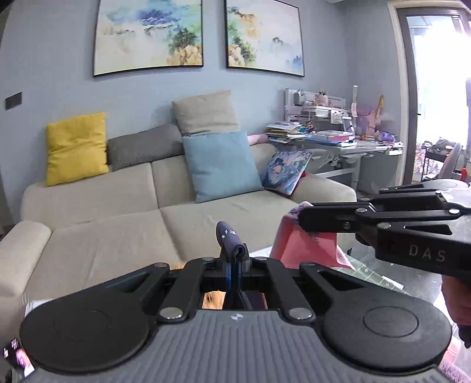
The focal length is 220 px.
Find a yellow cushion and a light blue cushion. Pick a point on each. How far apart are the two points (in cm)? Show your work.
Yellow cushion: at (77, 140), depth ≈ 105.4 cm
Light blue cushion: at (221, 164), depth ≈ 129.8 cm
Offset across the image ≈ 89.6 cm
Depth offset = 129.8 - 105.4 = 24.4 cm
Distance = sqrt(offset across the image^2 + depth offset^2) = sqrt(89.6^2 + 24.4^2) = 92.9 cm
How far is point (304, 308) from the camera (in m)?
0.060
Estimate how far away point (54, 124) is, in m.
0.979
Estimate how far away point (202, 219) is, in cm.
103.6
